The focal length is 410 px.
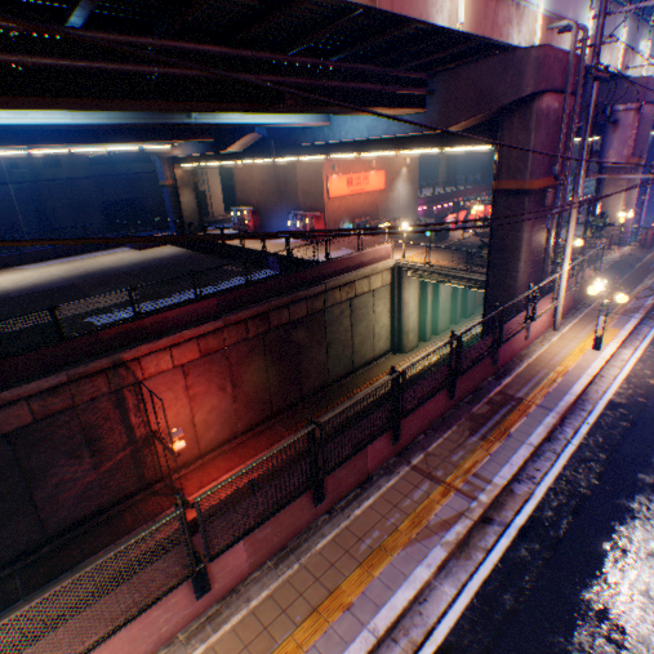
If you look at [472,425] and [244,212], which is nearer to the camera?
[472,425]

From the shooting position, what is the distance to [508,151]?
14893 millimetres

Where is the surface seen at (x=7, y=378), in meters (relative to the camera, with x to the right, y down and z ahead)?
(-10.08, 1.60, 12.97)

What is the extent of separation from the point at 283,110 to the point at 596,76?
9.11 meters

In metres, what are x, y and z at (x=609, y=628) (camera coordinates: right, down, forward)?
(4.08, 4.35, 6.20)

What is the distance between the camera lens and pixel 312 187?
103ft

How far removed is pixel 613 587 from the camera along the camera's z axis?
6737 mm

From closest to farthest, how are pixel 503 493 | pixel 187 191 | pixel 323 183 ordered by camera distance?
pixel 503 493 → pixel 323 183 → pixel 187 191

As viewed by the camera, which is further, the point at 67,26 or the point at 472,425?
the point at 472,425

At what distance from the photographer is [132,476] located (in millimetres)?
16641

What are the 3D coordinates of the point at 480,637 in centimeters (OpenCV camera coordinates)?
(222, 448, 618)

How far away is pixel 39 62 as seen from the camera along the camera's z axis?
7.40 metres

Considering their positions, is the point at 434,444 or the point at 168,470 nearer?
the point at 434,444

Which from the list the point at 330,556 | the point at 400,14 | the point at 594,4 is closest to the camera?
the point at 330,556

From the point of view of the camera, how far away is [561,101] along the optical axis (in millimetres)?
14731

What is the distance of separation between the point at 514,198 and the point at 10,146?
2395 centimetres

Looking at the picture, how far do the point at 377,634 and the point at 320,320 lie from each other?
54.5 ft

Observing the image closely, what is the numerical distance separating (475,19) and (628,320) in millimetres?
11670

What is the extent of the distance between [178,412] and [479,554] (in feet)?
43.9

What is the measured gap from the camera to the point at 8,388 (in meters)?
12.9

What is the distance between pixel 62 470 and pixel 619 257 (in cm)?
2781

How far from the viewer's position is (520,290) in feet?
54.3

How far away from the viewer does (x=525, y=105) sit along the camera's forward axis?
14.0 metres
